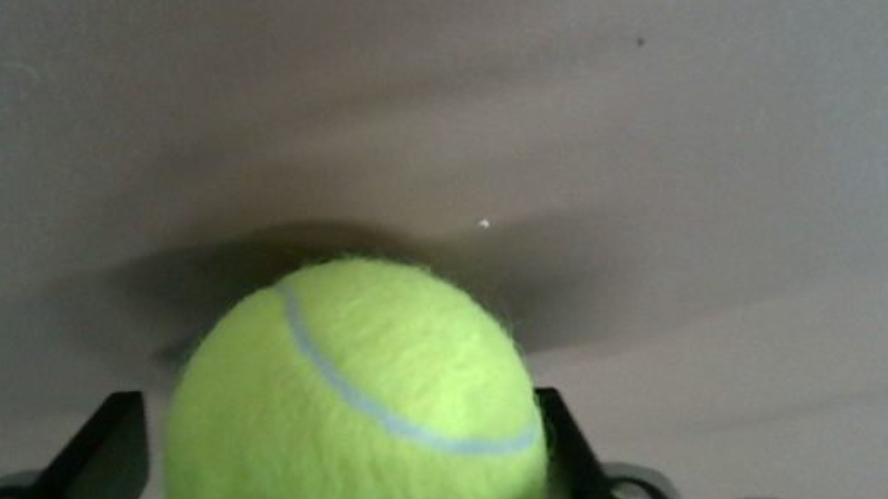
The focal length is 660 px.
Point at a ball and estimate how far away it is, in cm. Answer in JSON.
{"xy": [354, 424], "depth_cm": 9.5}
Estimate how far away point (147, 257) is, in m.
0.130
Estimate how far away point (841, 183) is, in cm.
13.9
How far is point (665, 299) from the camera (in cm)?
15.7
